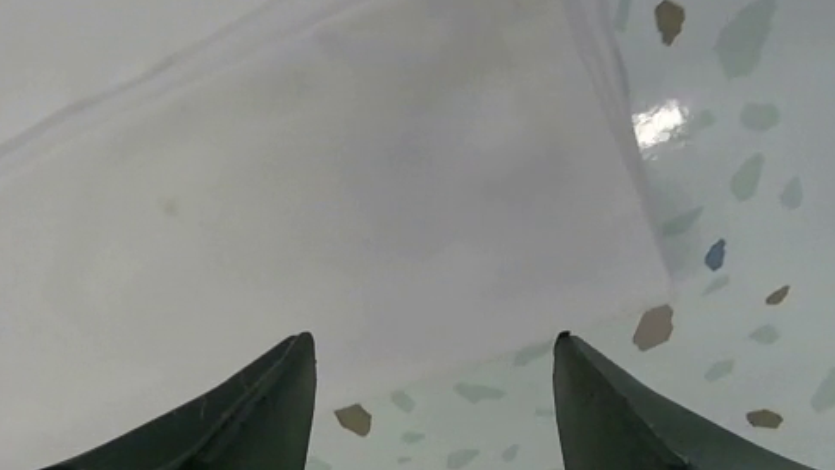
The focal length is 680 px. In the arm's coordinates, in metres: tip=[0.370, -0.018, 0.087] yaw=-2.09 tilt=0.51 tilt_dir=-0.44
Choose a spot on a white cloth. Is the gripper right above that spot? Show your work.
White cloth: pixel (384, 169)
Going straight down, the gripper lands at: (447, 231)
Offset right in the image ~ -0.020 m
Offset up in the image ~ 0.021 m
Image right, in the arm's axes = (cos(yaw), sin(yaw)) = (cos(-2.09), sin(-2.09)) = (-0.496, -0.868)
Image up, in the arm's axes = (-sin(yaw), cos(yaw)) = (0.868, -0.496)
Move = offset right * image right + offset up * image up = -0.020 * (-0.496, -0.868) + 0.021 * (0.868, -0.496) = (0.028, 0.007) m
Goal = tip + move = (0.370, -0.018) + (0.028, 0.007) = (0.398, -0.011) m
Length of the move = sqrt(0.028**2 + 0.007**2) = 0.029 m
Lined up (within 0.02 m)? 0.029 >= 0.02, so no
